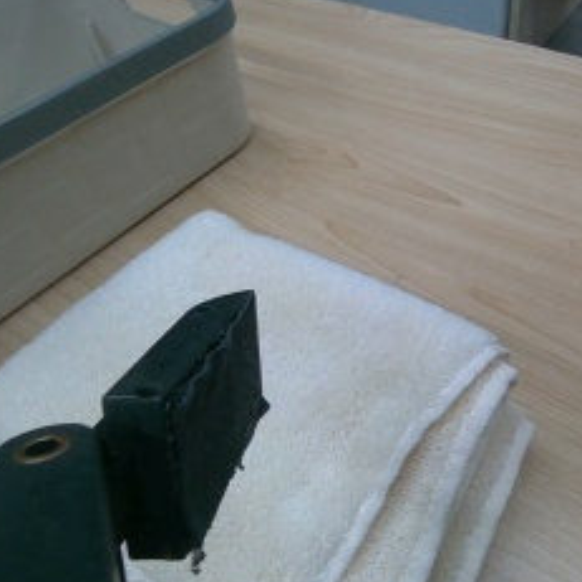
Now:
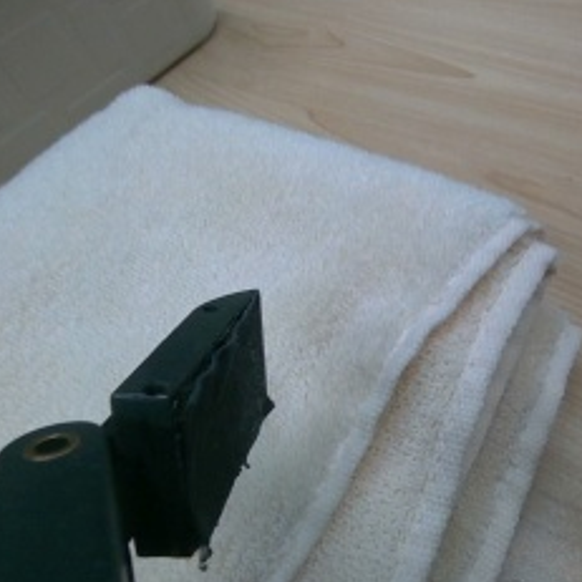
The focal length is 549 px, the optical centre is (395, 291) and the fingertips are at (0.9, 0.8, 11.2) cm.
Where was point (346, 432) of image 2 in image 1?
[367, 494]
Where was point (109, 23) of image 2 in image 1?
[170, 140]
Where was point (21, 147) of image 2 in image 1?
[88, 236]
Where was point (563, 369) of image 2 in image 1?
[518, 454]
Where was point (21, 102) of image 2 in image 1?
[95, 201]
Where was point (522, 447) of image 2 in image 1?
[487, 511]
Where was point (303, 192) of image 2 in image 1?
[338, 314]
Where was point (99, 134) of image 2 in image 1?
[181, 252]
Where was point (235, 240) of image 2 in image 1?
[285, 345]
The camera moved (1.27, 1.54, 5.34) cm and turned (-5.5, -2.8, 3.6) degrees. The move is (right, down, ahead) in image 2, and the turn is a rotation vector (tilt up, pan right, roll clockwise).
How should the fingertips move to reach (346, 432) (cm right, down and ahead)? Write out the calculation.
In image 1: (367, 494)
Lens distortion: small
Corrected for the turn = (367, 494) rotated by (5.5, 2.8, -3.6) degrees = (405, 436)
Parallax in x = 405 - 346 = 59 px
Pixels from centre = 405 - 395 = 10 px
Depth = (focal length * move right - pixels from centre * move ahead) / parallax = (549 * 1.27 - 10 * 5.34) / 59 = (697.23 - 53.4) / 59 = 643.83 / 59 = 10.9 cm
Right of the camera = (x - centre x) * depth / focal length = (346 - 395) * 10.9 / 549 = -1.0 cm
Down from the camera = (y - centre y) * depth / focal length = (432 - 291) * 10.9 / 549 = 2.8 cm
From the fingertips = (right, down, depth) - fingertips = (-1.0, 2.8, 10.9) - (0.9, 0.8, 11.2) = (-1.9, 2.0, -0.3) cm
Between the fingers? no
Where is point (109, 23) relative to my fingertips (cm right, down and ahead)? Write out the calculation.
In image 1: (170, 140)
Lens distortion: small
Corrected for the turn = (170, 140) rotated by (5.5, 2.8, -3.6) degrees = (184, 99)
Parallax in y = 99 - 23 = 76 px
Pixels from centre = 99 - 291 = -192 px
Depth = (focal length * move down - pixels from centre * move ahead) / parallax = (549 * 1.54 - (-192) * 5.34) / 76 = (845.46 - (-1025.28)) / 76 = 1870.74 / 76 = 24.6 cm
Right of the camera ~ -12.9 cm
Down from the camera ~ -12.2 cm
From the fingertips = (right, down, depth) - fingertips = (-12.9, -12.2, 24.6) - (0.9, 0.8, 11.2) = (-13.8, -13.0, 13.4) cm
Between the fingers? no
